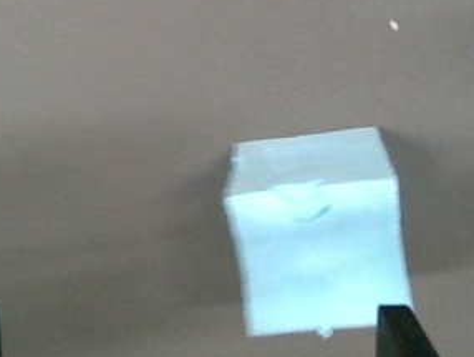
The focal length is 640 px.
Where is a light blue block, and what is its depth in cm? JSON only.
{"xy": [310, 201], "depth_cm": 23.1}
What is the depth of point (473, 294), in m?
0.298
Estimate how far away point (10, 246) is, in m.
0.306
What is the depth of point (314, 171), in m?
0.244
